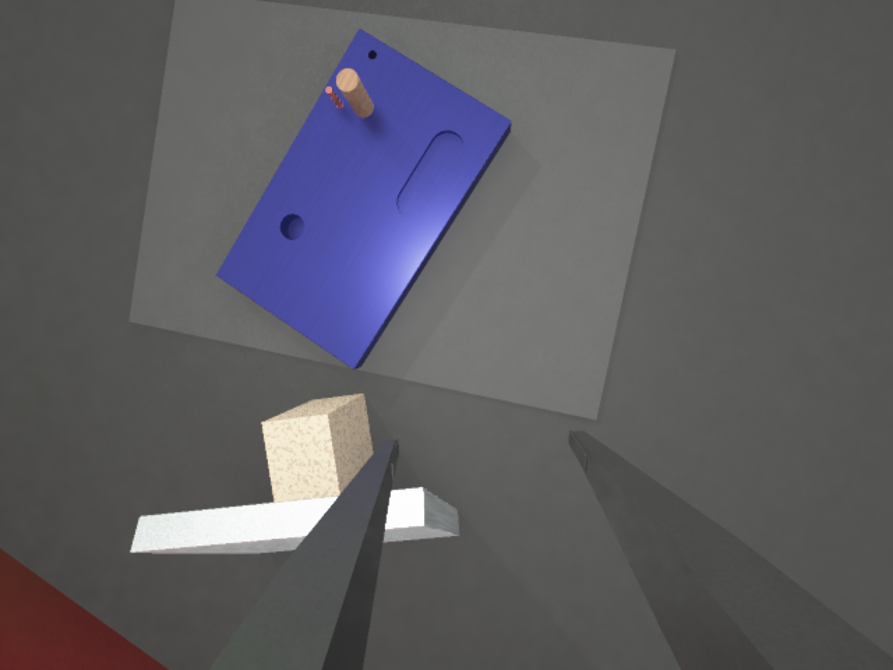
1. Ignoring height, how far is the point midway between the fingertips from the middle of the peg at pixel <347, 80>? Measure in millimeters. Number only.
221
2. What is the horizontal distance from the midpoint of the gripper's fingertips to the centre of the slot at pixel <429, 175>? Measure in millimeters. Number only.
154
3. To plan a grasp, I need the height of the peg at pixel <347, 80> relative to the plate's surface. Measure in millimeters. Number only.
36
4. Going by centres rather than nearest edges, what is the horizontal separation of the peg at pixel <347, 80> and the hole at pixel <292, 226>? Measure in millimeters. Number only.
105
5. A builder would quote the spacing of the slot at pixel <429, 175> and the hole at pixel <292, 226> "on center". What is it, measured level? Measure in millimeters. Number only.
113
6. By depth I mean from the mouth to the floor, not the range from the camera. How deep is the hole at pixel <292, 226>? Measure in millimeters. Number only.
12
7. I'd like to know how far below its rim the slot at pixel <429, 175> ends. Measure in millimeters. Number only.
4
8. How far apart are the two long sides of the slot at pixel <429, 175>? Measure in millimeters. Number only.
26
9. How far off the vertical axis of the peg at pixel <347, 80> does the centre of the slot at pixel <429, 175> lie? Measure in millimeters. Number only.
72
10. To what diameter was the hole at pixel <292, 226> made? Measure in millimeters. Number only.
20
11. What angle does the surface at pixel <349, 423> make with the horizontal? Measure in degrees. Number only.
90
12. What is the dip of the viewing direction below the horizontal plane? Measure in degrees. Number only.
83
